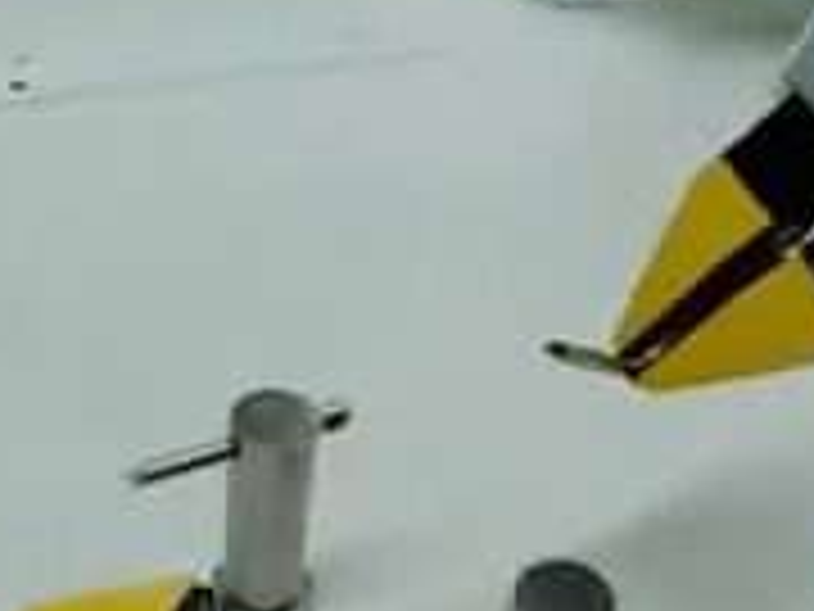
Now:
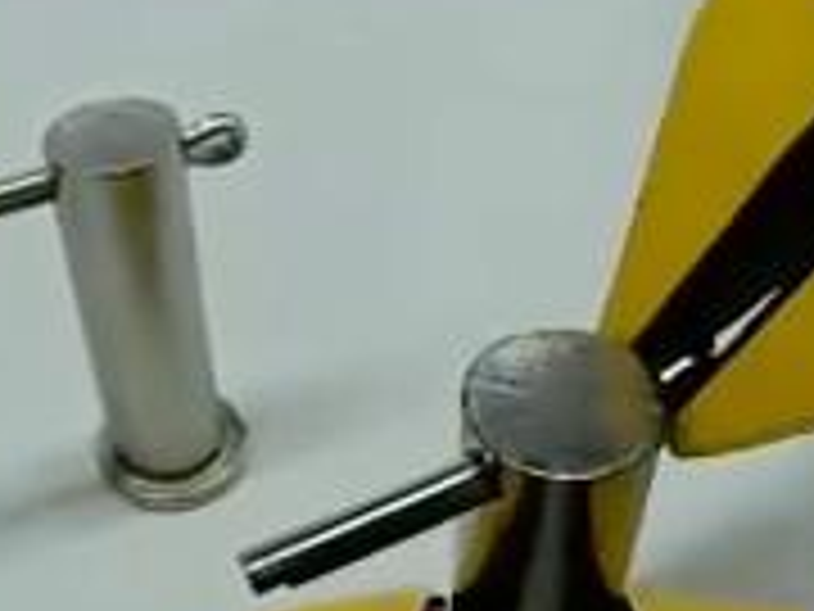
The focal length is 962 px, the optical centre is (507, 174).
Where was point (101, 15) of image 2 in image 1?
[130, 201]
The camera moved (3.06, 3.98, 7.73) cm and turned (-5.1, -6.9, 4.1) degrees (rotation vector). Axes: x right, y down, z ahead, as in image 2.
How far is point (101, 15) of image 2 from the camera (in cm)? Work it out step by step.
Match in image 1: (130, 201)
Lens distortion: too large to triangulate
Depth: about 29.9 cm
